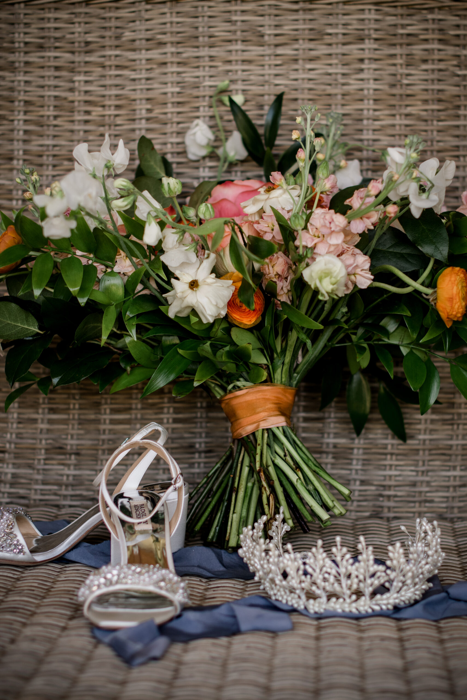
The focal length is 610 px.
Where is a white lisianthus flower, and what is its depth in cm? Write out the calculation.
Position in the image: (199, 291)
Edge pixels: (169, 308), (229, 279)
Span in the image = √((229 - 169)² + (308 - 279)²) = 67 px
True span ≈ 6.3 cm
Depth = focal length · true span / span in the image = 610 · 6.3 / 67 = 57.4 cm
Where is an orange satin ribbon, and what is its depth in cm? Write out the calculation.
Position in the image: (258, 408)
Edge pixels: (227, 416), (294, 399)
Span in the image = √((294 - 227)² + (416 - 399)²) = 69 px
True span ≈ 7.2 cm
Depth = focal length · true span / span in the image = 610 · 7.2 / 69 = 63.7 cm
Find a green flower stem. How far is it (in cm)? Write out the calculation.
Position in the image: (239, 501)
Edge pixels: (232, 547), (246, 450)
Span in the image = √((246 - 232)² + (547 - 450)²) = 98 px
True span ≈ 10.3 cm
Depth = focal length · true span / span in the image = 610 · 10.3 / 98 = 64.1 cm
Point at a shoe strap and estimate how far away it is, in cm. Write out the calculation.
Position in the image: (137, 468)
Edge pixels: (102, 516), (171, 455)
Span in the image = √((171 - 102)² + (516 - 455)²) = 92 px
True span ≈ 9.1 cm
Depth = focal length · true span / span in the image = 610 · 9.1 / 92 = 60.3 cm
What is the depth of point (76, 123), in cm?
85.8
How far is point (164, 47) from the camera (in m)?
0.846
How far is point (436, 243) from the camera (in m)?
0.620
